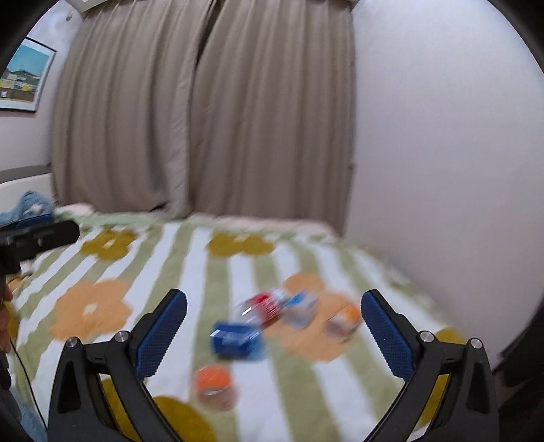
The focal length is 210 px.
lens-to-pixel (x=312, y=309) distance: 0.41 metres.
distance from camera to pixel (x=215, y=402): 0.21 metres.
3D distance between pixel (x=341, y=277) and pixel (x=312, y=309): 0.20 metres.
